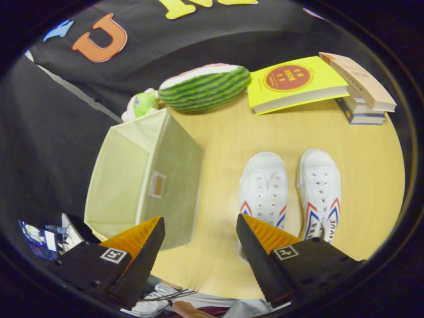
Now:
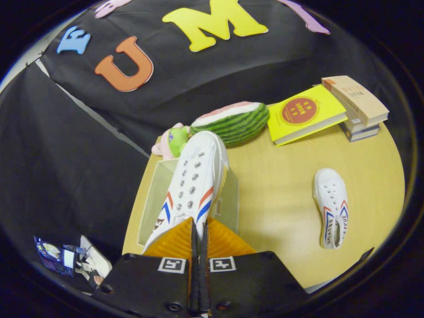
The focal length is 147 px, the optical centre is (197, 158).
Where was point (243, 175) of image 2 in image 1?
[210, 148]
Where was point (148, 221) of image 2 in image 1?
[99, 194]
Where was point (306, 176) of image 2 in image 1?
[290, 156]
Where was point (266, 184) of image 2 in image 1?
[236, 161]
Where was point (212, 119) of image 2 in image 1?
[178, 80]
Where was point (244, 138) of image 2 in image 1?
[216, 102]
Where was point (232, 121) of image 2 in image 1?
[201, 82]
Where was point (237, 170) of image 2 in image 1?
[203, 141]
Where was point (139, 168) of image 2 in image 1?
hidden
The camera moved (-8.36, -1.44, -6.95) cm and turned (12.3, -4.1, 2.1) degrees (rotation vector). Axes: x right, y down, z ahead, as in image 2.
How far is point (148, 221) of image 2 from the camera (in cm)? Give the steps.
Match in image 1: (99, 194)
Lens distortion: too large to triangulate
Depth by eye ≈ 34.1 cm
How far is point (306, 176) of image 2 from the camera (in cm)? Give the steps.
Match in image 1: (290, 156)
Lens distortion: too large to triangulate
Depth by eye ≈ 32.5 cm
